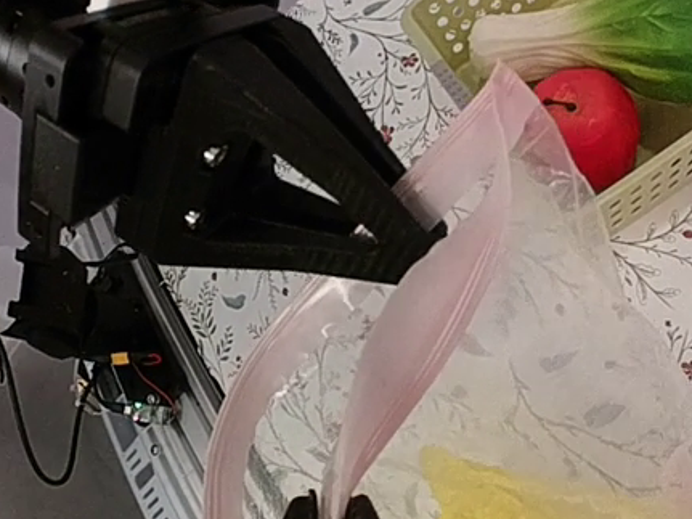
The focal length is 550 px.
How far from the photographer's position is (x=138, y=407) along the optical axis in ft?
1.520

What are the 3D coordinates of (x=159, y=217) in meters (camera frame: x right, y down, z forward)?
(-0.050, -0.011, 0.140)

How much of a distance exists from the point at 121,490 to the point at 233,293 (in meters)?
0.227

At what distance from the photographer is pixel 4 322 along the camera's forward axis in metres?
0.373

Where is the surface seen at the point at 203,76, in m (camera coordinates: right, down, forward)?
(-0.032, -0.042, 0.117)

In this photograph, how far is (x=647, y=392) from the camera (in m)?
0.290

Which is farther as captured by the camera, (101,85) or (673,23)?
(673,23)

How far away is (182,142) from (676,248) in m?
0.307

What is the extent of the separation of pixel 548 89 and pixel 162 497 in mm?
448

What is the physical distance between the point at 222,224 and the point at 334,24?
0.438m

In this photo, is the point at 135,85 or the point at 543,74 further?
the point at 543,74

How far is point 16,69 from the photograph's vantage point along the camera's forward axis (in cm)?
13.3

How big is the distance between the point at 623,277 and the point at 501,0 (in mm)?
227

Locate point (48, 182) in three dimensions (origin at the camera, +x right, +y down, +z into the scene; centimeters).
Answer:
(-7.2, -1.8, 11.9)

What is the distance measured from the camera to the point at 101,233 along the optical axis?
60.7cm

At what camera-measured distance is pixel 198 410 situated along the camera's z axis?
453 mm

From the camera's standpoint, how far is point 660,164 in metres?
0.253

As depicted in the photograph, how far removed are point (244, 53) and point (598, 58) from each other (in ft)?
0.848

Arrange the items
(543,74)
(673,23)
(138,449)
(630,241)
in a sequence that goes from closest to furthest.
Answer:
(673,23)
(630,241)
(543,74)
(138,449)

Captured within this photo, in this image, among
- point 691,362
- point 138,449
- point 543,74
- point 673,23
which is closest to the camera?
point 673,23

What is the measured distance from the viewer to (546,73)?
0.341 meters

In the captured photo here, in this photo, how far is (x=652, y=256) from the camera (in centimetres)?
31.1

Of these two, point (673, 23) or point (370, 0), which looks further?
point (370, 0)
